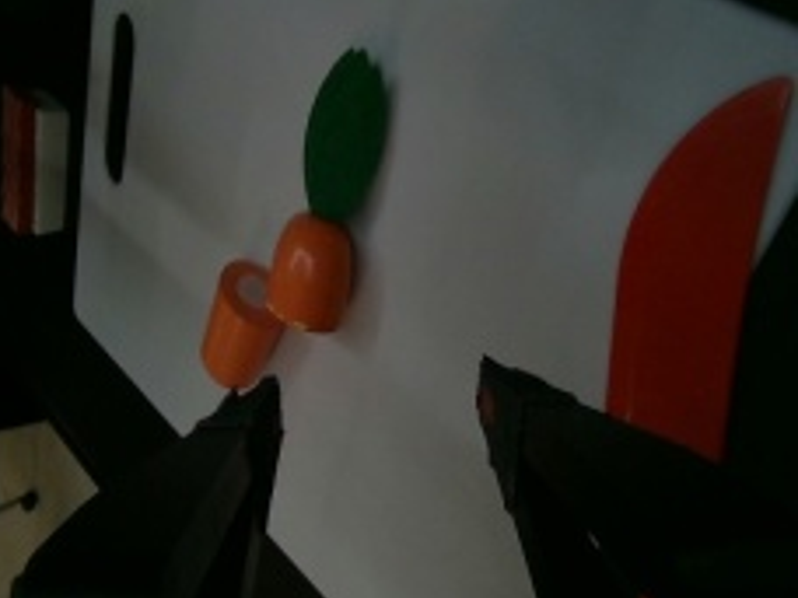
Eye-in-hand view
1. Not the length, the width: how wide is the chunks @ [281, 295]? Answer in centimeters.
Approximately 3.8 cm.
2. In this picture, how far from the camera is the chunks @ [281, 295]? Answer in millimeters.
About 249 mm.
